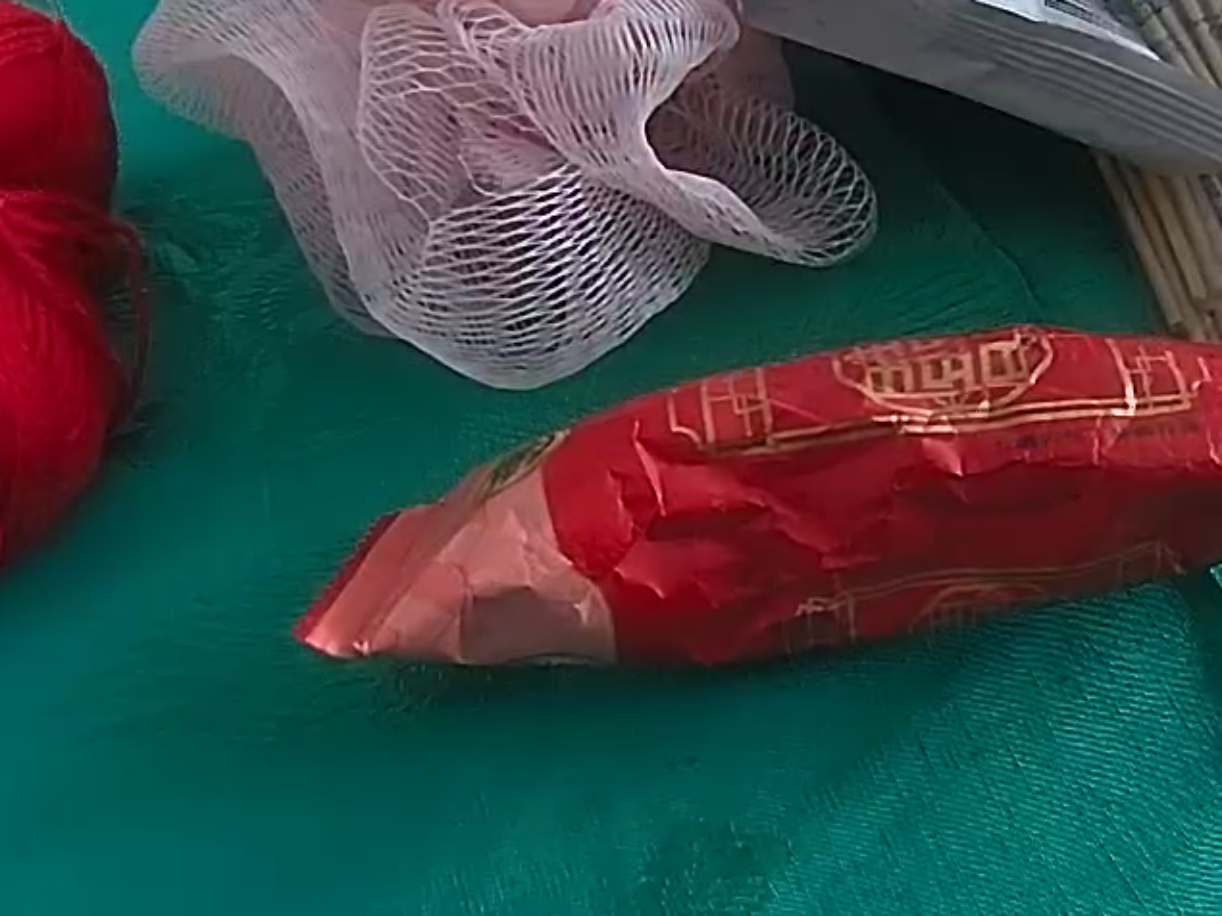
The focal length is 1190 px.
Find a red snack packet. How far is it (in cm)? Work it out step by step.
Position in the image: (922, 480)
Edges: (885, 344), (943, 625)
Size in the image = √((943 − 885)² + (625 − 344)²) = 287 px
Real size ≈ 3.1 cm
Depth = focal length × real size / size in the image = 1190 × 3.1 / 287 = 12.9 cm
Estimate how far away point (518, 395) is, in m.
0.164
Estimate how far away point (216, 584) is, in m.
0.146
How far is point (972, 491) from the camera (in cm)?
12.1
